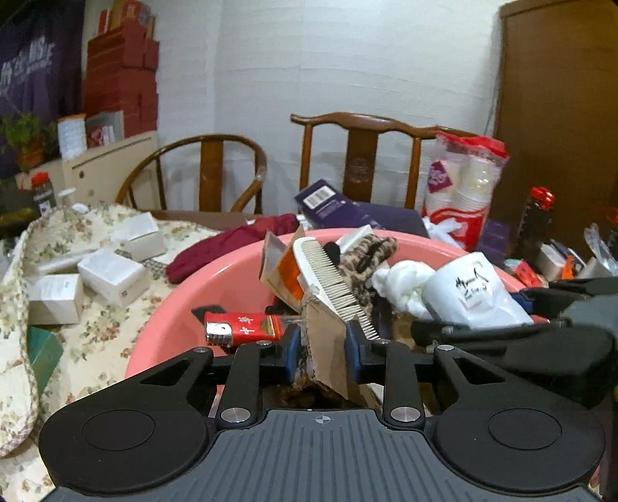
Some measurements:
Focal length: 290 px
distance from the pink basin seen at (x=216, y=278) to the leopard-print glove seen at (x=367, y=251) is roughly 13.1 centimeters
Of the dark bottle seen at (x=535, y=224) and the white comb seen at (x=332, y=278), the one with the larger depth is the dark bottle.
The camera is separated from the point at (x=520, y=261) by 47.2 centimeters.
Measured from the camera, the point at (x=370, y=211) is 45.6 centimeters away.
